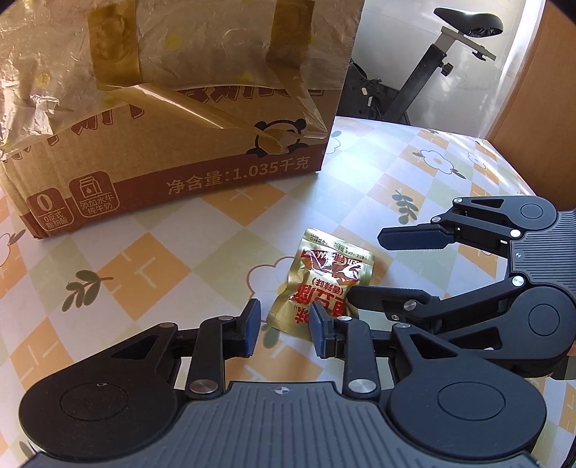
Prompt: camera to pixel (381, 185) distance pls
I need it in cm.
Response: 25.8 cm

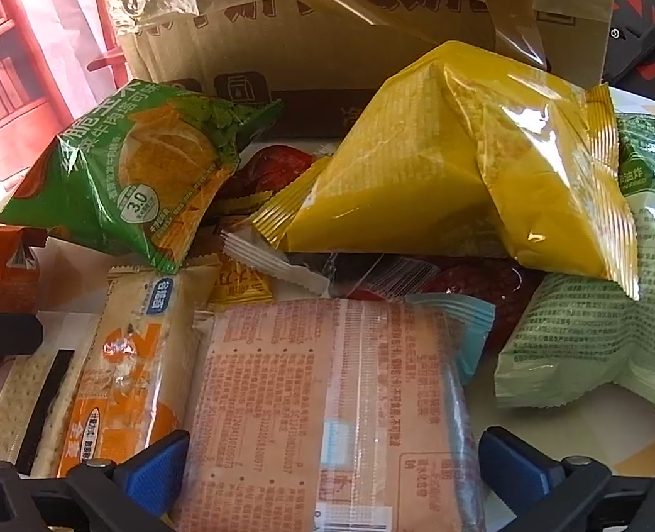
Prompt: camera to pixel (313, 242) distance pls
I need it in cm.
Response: 16.3 cm

